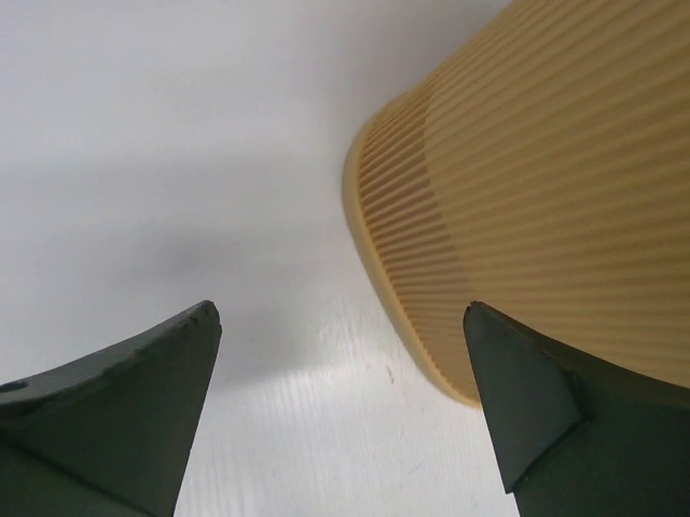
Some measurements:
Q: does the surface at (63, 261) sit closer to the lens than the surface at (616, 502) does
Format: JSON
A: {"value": false}
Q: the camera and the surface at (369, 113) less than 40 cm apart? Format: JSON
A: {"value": true}
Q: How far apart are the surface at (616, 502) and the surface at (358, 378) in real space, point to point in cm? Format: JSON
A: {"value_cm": 21.8}
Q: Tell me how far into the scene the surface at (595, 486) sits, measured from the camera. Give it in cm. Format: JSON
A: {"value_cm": 7.4}
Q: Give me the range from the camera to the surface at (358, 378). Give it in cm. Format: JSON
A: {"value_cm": 28.2}
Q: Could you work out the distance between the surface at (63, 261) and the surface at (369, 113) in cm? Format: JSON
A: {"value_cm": 21.7}
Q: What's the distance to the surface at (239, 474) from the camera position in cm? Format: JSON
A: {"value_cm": 25.5}
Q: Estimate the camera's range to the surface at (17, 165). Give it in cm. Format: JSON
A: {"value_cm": 23.5}
